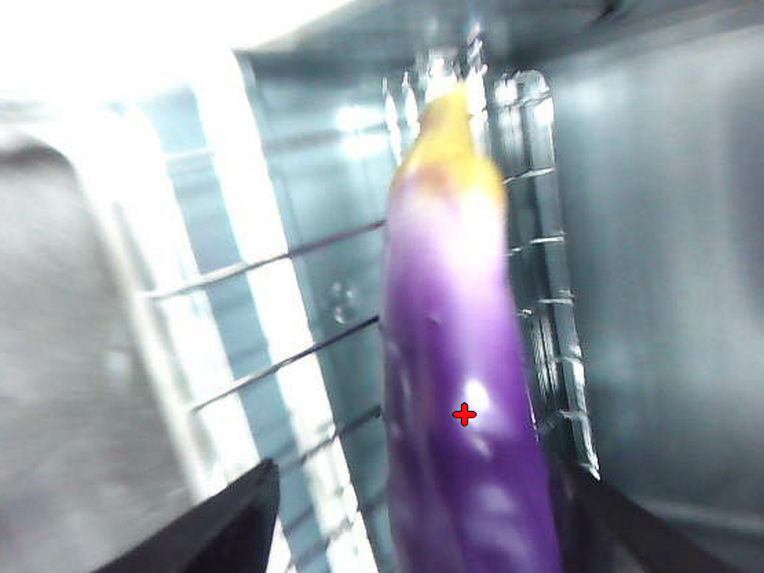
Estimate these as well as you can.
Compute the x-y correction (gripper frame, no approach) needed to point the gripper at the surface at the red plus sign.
0.4 in right; 0.5 in up

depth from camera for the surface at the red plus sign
about 4.8 in

